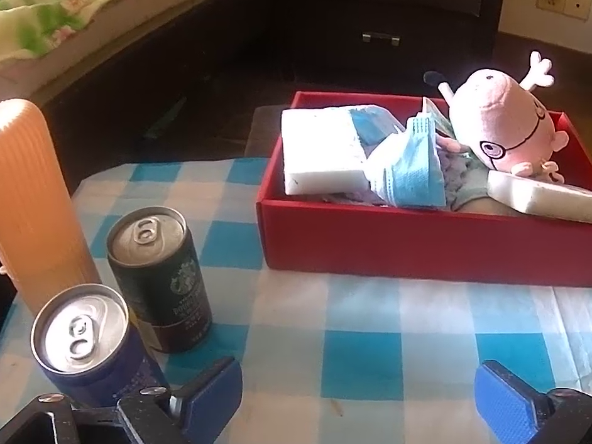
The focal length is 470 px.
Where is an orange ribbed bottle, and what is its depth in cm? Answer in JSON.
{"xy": [4, 154], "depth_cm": 18.1}
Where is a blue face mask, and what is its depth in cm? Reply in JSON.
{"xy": [402, 171], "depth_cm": 30.3}
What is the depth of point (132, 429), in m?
0.078
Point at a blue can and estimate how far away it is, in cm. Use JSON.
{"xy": [88, 346], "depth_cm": 18.6}
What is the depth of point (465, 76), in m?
1.057
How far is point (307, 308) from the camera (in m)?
0.351
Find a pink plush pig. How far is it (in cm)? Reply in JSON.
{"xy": [496, 117], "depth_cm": 31.2}
